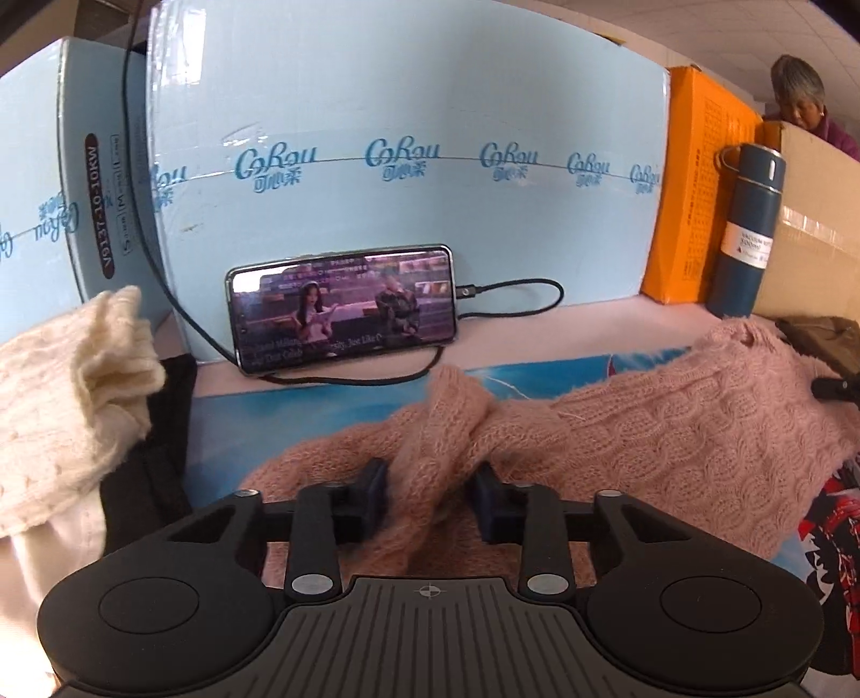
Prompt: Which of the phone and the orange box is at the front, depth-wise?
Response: the phone

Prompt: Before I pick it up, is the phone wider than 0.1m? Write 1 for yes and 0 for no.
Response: 0

